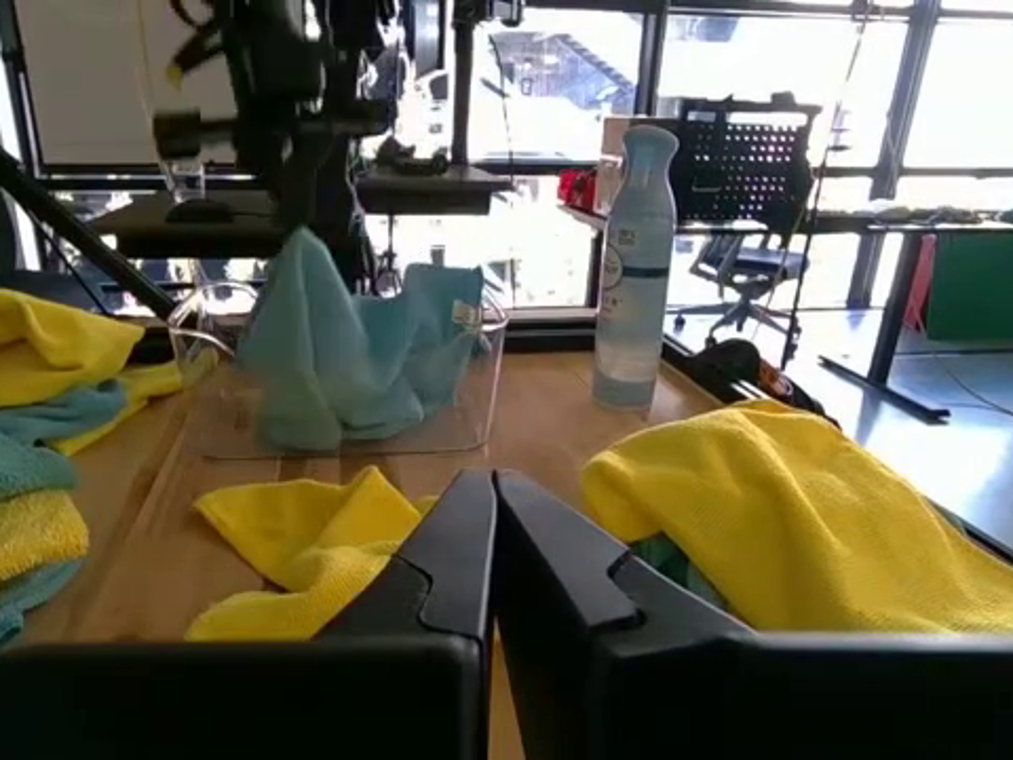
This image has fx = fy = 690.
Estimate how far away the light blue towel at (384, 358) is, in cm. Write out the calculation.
Physical size: about 17.7 cm
Opposite edges: (247, 327), (461, 376)
Size in pixels = sqrt((461 - 247)^2 + (376 - 327)^2) = 220 px
Depth = focal length * physical size / size in pixels = 690 * 17.7 / 220 = 55.5 cm
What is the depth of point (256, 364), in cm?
50.3
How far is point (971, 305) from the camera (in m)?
3.53
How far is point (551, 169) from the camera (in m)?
3.37
